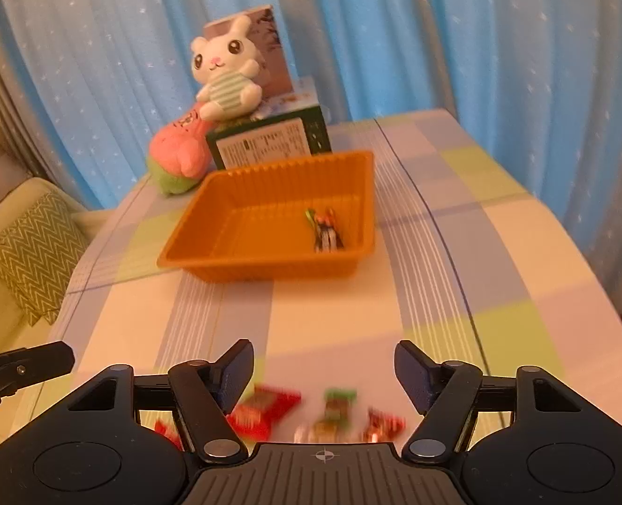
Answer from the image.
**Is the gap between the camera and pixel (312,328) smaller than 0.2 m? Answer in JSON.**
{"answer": false}

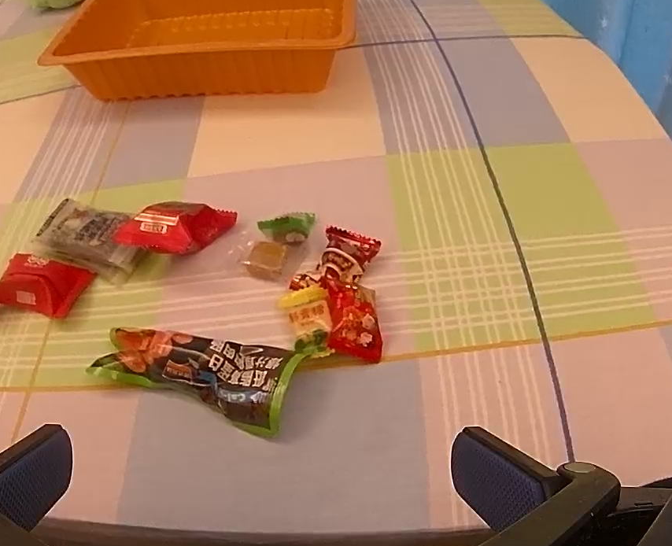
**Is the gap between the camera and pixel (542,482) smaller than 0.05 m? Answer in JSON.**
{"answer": false}

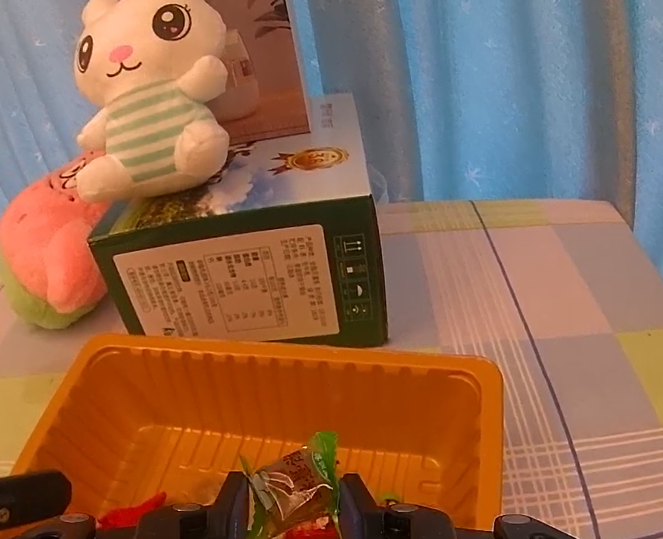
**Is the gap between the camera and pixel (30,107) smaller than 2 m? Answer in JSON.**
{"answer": true}

